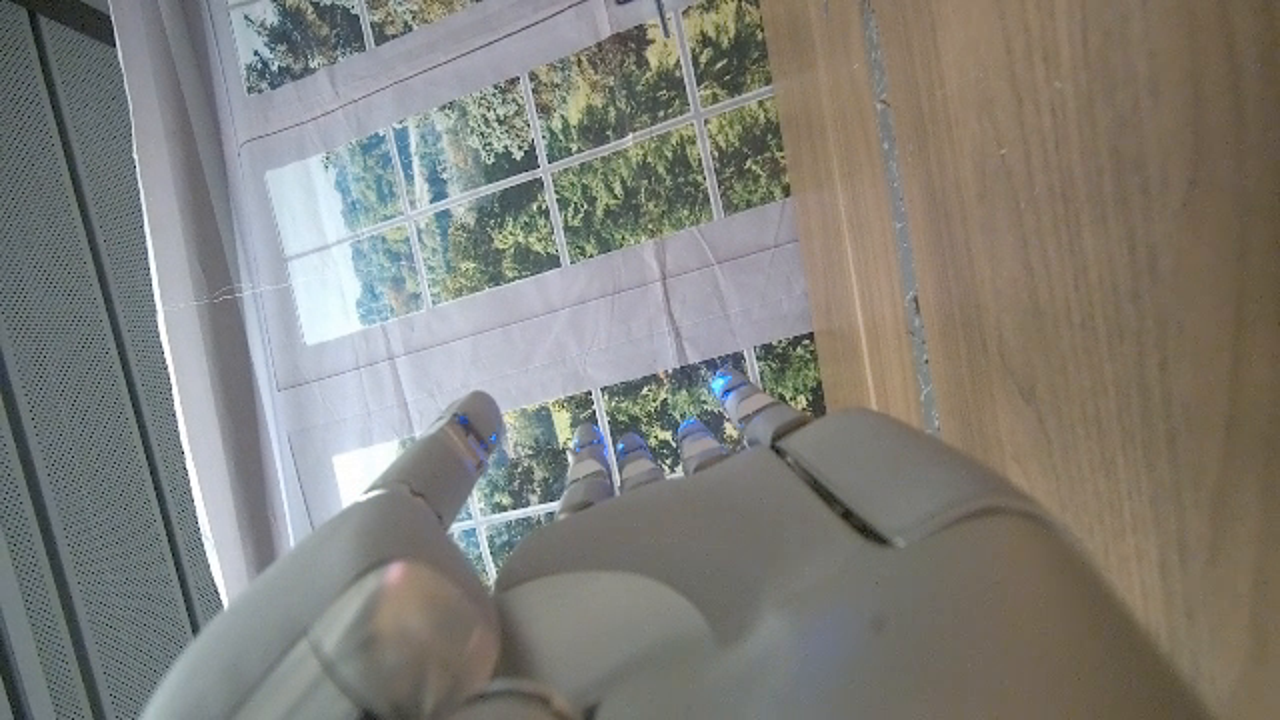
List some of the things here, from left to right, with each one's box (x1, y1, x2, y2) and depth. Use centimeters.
gray perforated panel: [40, 20, 222, 626], 113.0 cm
window print curtain: [118, 0, 822, 596], 60.8 cm

